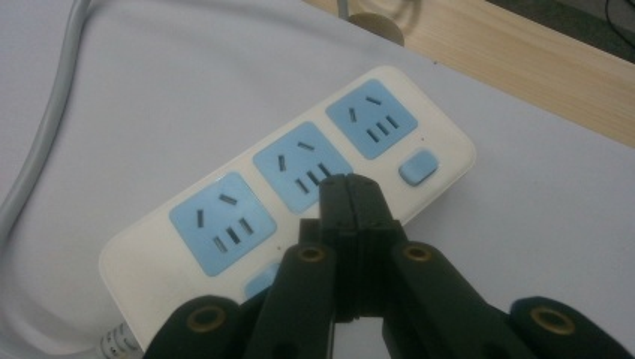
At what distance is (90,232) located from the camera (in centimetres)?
15.9

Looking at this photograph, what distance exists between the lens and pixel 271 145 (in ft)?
0.49

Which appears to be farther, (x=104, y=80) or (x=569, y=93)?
(x=569, y=93)

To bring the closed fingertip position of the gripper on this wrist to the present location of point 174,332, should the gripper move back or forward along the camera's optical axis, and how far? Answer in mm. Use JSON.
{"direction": "back", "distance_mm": 59}

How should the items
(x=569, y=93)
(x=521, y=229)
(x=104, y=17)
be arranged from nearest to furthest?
(x=521, y=229) < (x=104, y=17) < (x=569, y=93)

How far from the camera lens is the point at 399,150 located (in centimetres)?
15.3

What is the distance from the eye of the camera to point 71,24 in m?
0.20

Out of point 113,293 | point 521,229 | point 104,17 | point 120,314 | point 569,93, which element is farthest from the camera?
point 569,93

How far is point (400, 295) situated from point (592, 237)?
173 millimetres

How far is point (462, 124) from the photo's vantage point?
0.20m

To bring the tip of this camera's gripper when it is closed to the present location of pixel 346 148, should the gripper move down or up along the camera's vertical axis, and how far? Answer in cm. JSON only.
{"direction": "up", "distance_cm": 2.1}

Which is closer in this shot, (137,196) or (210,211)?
(210,211)

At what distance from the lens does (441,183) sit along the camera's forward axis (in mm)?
149

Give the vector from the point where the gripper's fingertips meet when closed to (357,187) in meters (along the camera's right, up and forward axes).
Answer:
(0.004, 0.004, -0.011)

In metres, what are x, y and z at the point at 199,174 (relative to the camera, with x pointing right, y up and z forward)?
(-0.062, 0.003, 0.173)

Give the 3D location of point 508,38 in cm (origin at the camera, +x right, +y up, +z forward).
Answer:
(14.8, 11.0, 25.0)

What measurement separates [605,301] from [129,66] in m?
0.29

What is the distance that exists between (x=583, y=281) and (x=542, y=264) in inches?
0.86

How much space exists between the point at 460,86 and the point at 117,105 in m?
0.20

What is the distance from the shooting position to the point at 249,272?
0.13 metres

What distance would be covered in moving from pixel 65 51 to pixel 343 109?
169 millimetres

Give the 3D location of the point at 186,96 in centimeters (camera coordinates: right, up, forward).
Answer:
(-7.6, 4.8, 18.9)

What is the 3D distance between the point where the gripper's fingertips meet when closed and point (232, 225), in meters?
0.05

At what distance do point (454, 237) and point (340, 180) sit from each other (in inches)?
3.62

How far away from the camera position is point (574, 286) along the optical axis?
0.17 metres

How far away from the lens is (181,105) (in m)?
0.19

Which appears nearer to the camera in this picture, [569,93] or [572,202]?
[572,202]
